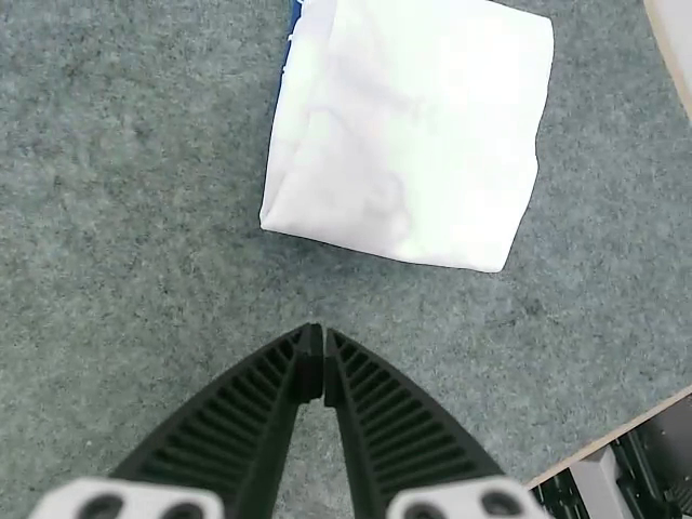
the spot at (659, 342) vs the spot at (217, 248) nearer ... spot at (217, 248)
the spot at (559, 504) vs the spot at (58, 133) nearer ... spot at (58, 133)
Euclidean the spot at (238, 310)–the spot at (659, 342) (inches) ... 11.3
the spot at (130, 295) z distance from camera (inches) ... 10.8
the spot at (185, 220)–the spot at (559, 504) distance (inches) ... 49.8
